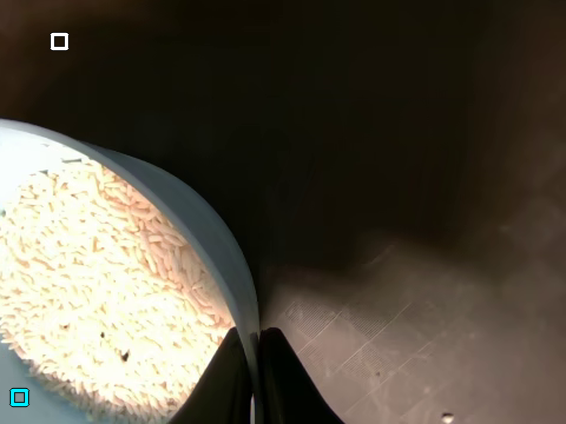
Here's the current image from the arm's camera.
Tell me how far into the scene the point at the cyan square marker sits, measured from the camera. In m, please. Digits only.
0.125
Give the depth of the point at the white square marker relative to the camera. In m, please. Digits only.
0.116
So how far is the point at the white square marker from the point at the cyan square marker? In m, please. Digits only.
0.122
